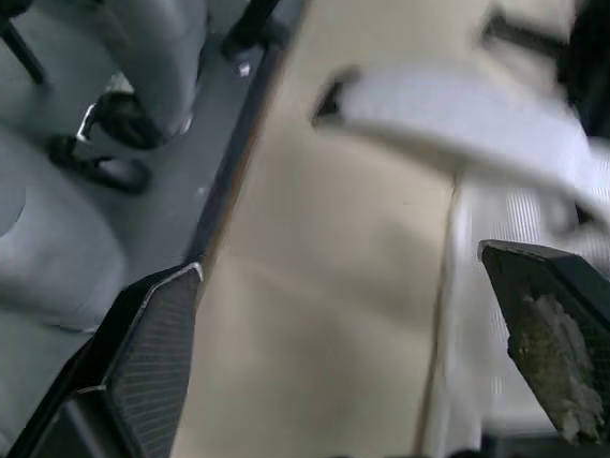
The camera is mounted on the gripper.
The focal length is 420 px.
What is the distance between the camera and point x=233, y=270? Answer: 7.8 inches.
Say whether point x=549, y=290 is located less than 1.4 inches from the camera that shot this. Answer: No.
Which one is more distant from the lens: point x=265, y=112 or point x=118, y=446? Answer: Point x=265, y=112.
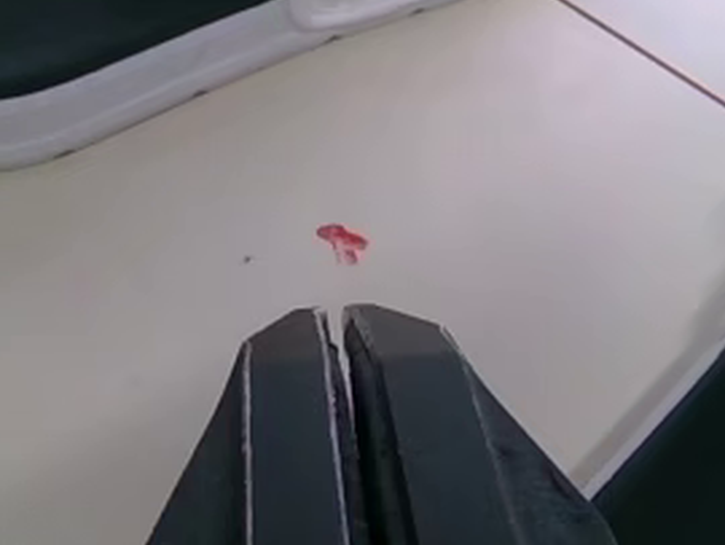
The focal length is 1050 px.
What is the distance between the camera and point x=253, y=369? Answer: 3.2 inches.
Say whether point x=288, y=4 is located less than 20 inches from the camera that shot this. Answer: Yes.
Which one is more distant from the lens: point x=514, y=151 or point x=428, y=382? Answer: Point x=514, y=151.
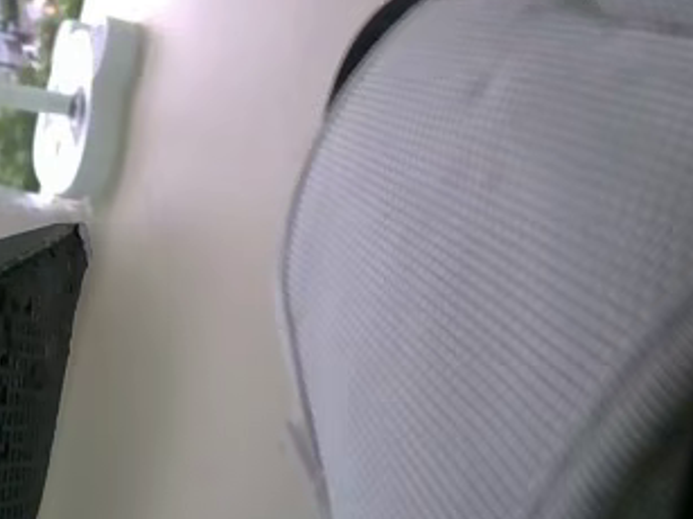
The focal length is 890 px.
What is the distance between the camera and point x=545, y=366? Answer: 3.3 inches.
Say whether point x=499, y=59 is located less than 6 inches from the camera that shot this. Answer: Yes.
Which one is more distant from the lens: point x=407, y=208 or point x=560, y=183? Answer: Point x=407, y=208.
